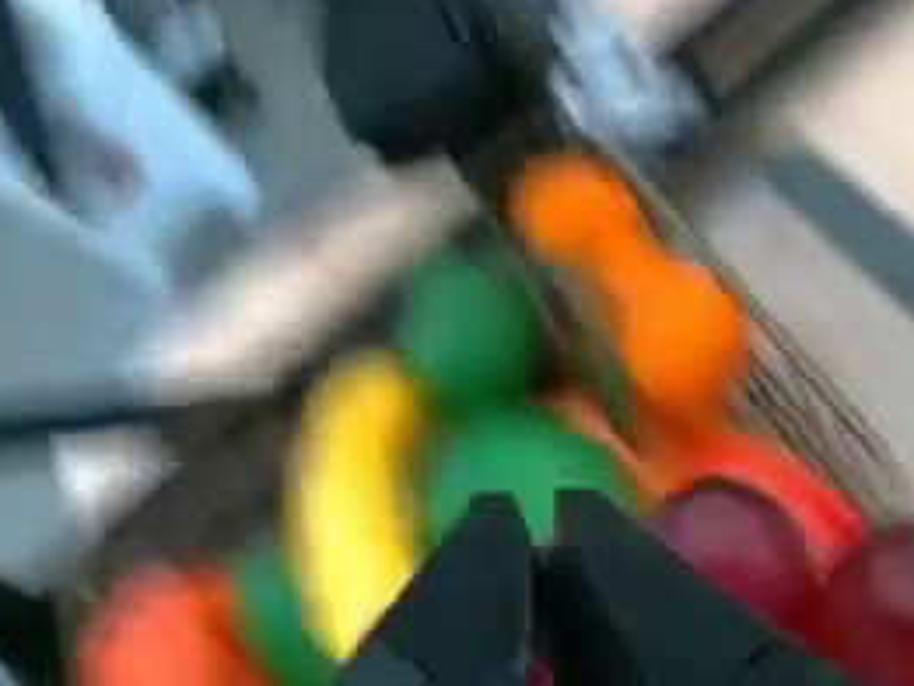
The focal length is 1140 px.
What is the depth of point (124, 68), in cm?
213.0
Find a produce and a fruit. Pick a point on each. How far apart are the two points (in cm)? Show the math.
Produce: pixel (520, 456), depth ≈ 33.3 cm
Fruit: pixel (355, 523), depth ≈ 34.0 cm
Gap across the image ≈ 5.3 cm
Depth gap = 34.0 - 33.3 = 0.7 cm
Straight-line distance = √(gap across the image² + depth gap²) = √(5.3² + 0.7²) = 5.3 cm
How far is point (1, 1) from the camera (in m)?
0.210
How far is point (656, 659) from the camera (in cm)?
7.0
